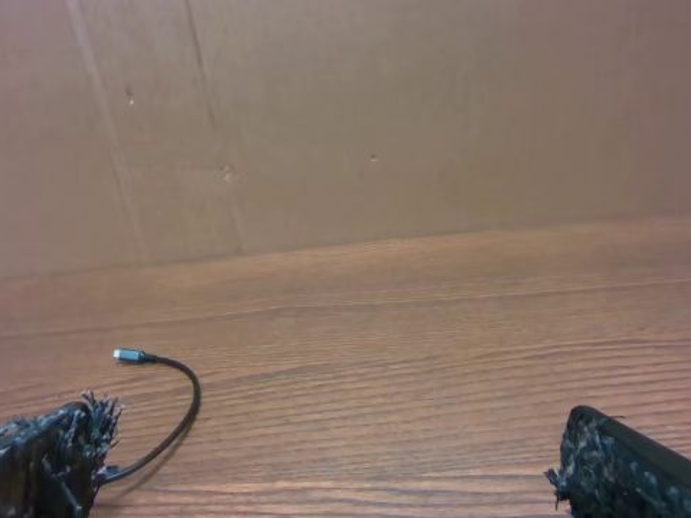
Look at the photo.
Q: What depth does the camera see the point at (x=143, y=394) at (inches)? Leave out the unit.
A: 15.8
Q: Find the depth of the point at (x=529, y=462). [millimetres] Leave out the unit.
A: 295
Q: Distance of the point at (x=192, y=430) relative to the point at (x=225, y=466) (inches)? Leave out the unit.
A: 2.0
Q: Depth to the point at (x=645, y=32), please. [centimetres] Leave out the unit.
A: 51.5
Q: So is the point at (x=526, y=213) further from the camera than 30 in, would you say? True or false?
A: false
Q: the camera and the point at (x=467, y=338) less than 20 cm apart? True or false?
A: false
